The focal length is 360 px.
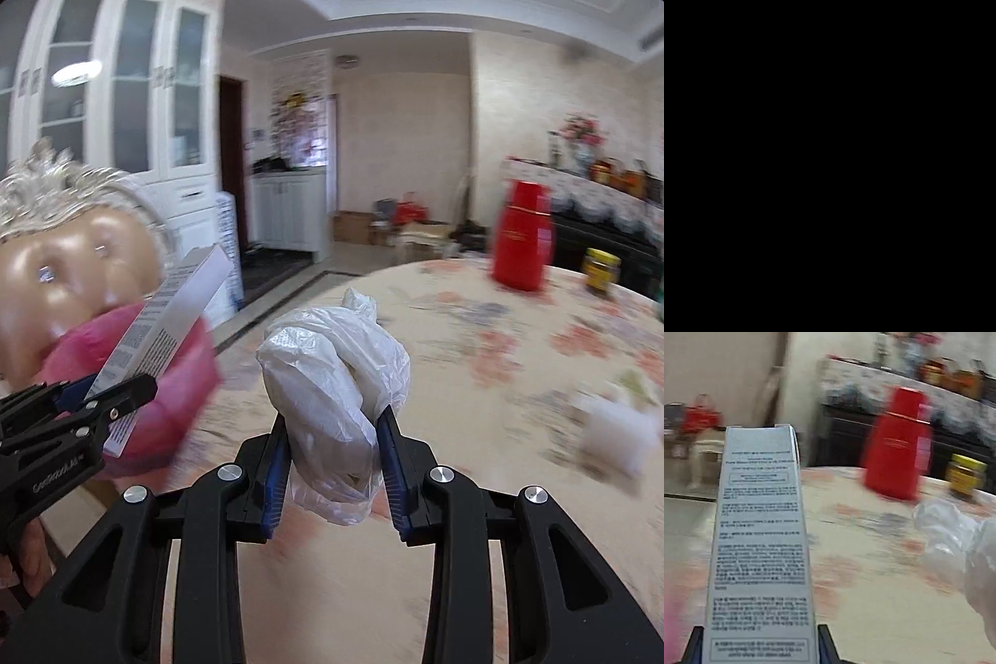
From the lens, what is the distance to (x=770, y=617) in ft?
0.349

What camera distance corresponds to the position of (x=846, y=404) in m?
2.539

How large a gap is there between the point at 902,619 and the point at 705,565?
199 mm

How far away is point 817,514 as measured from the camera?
0.562m

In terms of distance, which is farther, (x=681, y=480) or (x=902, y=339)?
(x=681, y=480)

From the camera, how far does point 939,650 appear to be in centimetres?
29.2

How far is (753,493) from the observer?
0.145 m

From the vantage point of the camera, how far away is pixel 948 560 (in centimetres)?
17.4

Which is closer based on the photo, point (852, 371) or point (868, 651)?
point (868, 651)

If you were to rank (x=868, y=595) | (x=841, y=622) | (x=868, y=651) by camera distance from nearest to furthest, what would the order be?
(x=868, y=651), (x=841, y=622), (x=868, y=595)

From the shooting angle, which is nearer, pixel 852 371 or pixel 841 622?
pixel 841 622

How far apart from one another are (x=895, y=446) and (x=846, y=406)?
1.871 metres

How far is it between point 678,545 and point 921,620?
1.903 m

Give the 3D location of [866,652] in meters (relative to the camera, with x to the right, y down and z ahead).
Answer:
(0.032, 0.120, 0.269)

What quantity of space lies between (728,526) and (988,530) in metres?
0.118

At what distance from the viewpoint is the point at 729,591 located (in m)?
0.111

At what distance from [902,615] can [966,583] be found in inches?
7.20

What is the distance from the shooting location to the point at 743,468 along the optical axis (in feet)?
0.513

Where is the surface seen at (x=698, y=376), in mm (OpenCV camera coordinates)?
(-1407, -1411, 3754)

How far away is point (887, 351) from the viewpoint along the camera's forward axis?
2772mm

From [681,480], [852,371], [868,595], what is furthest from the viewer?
[681,480]

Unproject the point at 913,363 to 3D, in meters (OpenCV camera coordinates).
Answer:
(0.690, -1.072, 2.715)

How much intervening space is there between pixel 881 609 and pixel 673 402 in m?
4.075
